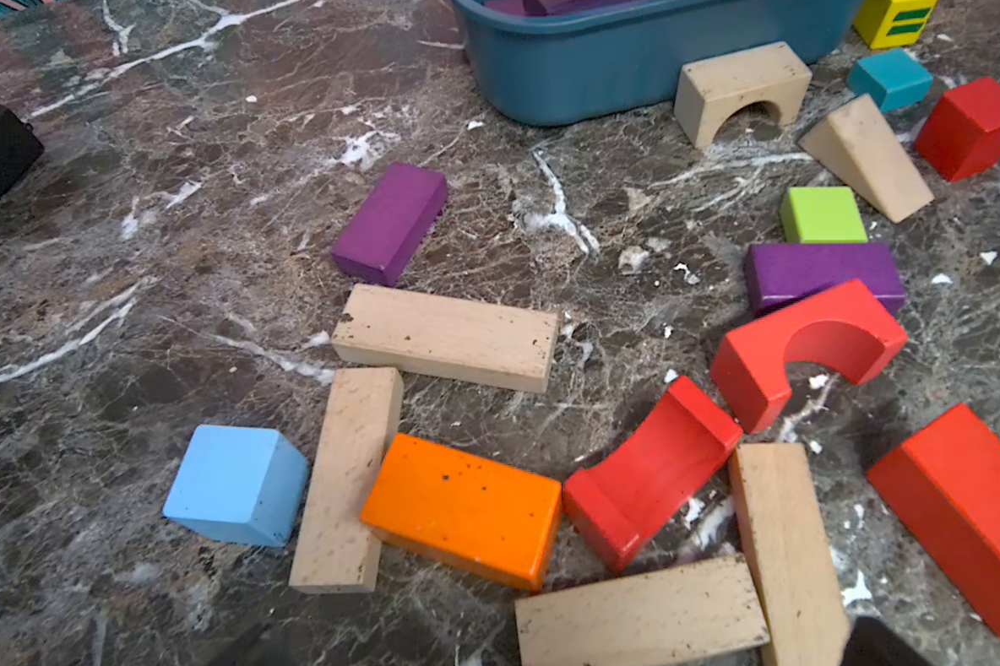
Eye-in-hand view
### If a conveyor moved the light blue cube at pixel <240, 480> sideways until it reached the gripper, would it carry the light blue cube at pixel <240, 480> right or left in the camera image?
right

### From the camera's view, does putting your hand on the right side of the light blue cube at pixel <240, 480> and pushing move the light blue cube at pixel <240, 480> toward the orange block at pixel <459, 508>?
no

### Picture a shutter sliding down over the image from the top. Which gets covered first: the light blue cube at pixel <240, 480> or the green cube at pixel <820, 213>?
the green cube

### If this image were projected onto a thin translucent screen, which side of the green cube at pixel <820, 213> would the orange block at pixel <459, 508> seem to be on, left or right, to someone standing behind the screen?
right

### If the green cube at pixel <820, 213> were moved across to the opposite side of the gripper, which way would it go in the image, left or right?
left

